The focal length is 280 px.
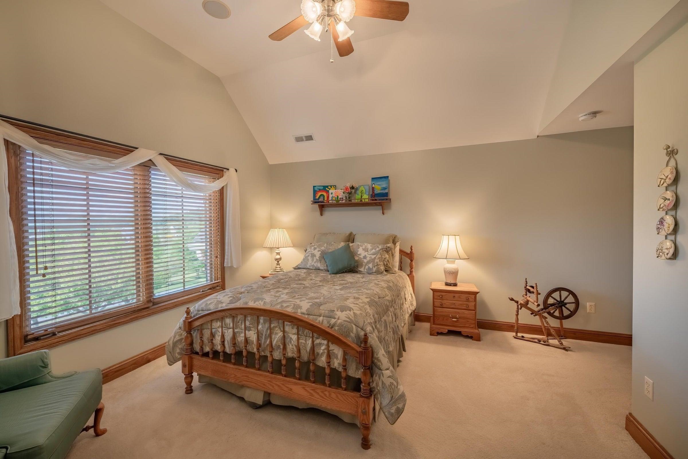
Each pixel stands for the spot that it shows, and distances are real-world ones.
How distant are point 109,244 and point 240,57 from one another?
2.31 m

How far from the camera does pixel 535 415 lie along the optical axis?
1.89 metres

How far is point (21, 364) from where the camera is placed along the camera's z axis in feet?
5.06

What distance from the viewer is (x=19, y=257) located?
192cm

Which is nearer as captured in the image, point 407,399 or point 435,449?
point 435,449

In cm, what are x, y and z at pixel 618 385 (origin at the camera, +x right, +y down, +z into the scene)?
(221, 126, 222)

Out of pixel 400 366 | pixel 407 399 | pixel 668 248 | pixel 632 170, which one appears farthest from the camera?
pixel 632 170

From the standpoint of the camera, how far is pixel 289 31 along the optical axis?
1974 millimetres

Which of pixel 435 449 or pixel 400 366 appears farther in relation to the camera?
pixel 400 366

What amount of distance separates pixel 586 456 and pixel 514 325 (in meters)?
1.92

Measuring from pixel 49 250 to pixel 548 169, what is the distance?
484 centimetres

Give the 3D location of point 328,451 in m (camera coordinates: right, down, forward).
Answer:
(-0.09, 1.30, 1.61)

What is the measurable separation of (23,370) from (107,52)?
8.10 ft

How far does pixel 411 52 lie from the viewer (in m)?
2.77

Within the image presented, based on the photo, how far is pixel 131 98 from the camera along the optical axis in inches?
101

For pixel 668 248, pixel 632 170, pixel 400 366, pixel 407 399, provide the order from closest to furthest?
pixel 668 248 → pixel 407 399 → pixel 400 366 → pixel 632 170

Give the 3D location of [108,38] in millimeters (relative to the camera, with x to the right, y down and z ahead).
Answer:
(-2026, -1639, 2371)

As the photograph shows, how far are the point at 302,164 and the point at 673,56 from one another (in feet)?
12.5

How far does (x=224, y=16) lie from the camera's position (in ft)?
7.84

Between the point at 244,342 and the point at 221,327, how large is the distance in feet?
0.78

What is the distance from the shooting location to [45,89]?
2033mm

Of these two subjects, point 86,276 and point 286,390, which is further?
point 86,276

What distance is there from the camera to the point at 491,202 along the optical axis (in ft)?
11.3
